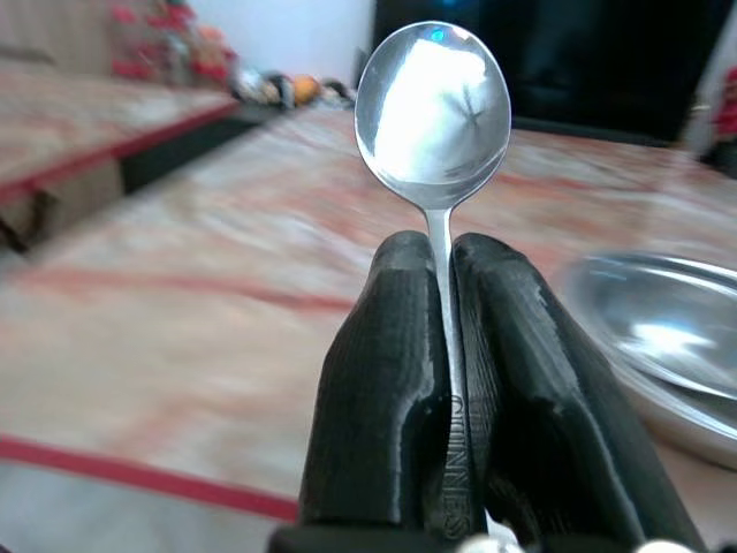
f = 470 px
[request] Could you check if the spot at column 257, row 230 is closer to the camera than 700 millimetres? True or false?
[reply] True
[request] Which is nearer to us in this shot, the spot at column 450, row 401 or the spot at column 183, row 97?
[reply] The spot at column 450, row 401
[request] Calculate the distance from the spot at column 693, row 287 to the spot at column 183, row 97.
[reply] 924 millimetres
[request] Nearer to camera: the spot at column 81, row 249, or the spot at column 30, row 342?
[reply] The spot at column 30, row 342
